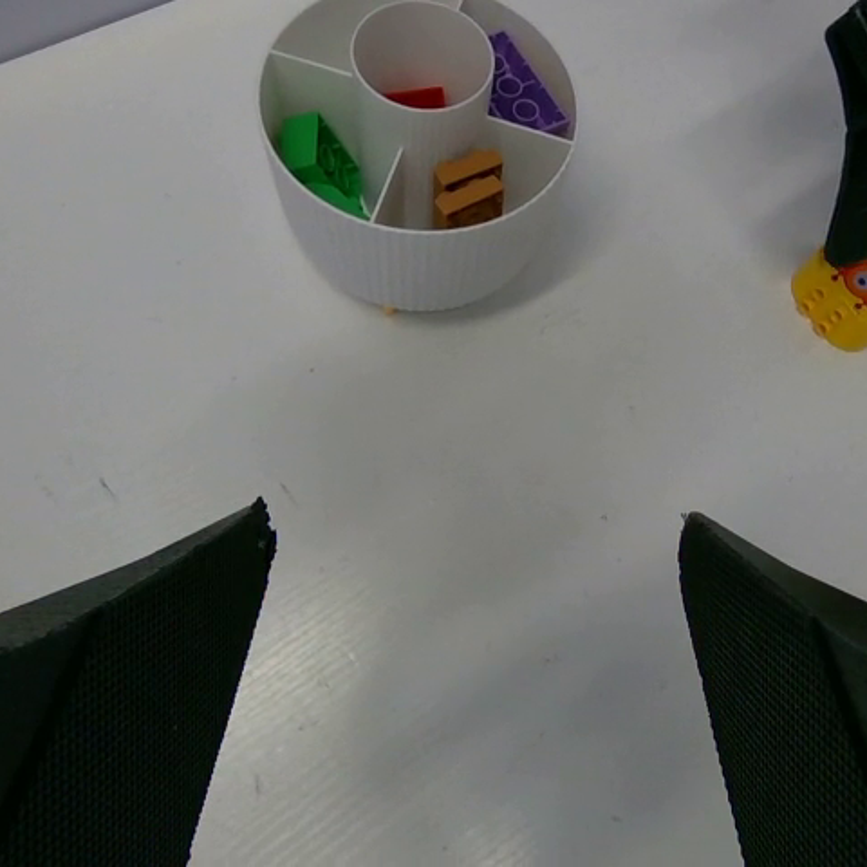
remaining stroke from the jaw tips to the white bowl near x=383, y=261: 7.4 inches
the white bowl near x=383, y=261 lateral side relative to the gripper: Left
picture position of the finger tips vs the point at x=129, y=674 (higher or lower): Higher
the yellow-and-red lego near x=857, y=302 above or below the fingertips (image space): Above
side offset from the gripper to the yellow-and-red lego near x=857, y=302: 8.0 inches right
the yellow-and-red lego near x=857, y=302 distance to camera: 15.6 inches
